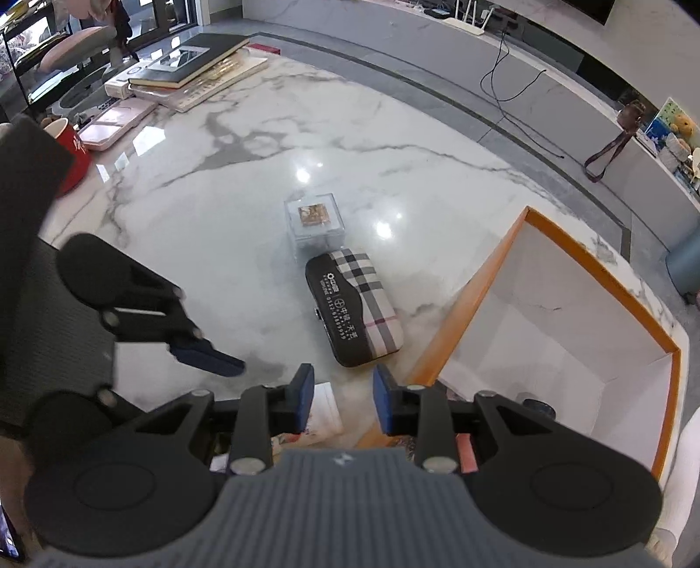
**Question:** If you measured from the camera, would pixel (244, 480) or the orange box at (569, 328) be closer?
**Answer:** pixel (244, 480)

**Question:** Of the two, pixel (233, 295) and pixel (410, 123), which one is farther back?
**Answer:** pixel (410, 123)

**Question:** How do pixel (442, 146) and pixel (375, 360) compare, which is closer to the camera?
**Answer:** pixel (375, 360)

**Question:** From this vantage point, how far off is pixel (135, 326)? Use mm.
**Answer:** 137

**Question:** Find the real distance, not the image one, between pixel (375, 360) and the orange box at (569, 328). Use mm.
**Answer:** 198

**Question:** Distance of pixel (410, 123) relative to pixel (233, 295)? Use mm.
**Answer:** 362

**Question:** camera to pixel (597, 402) distance pls
Use mm.
**Answer:** 265

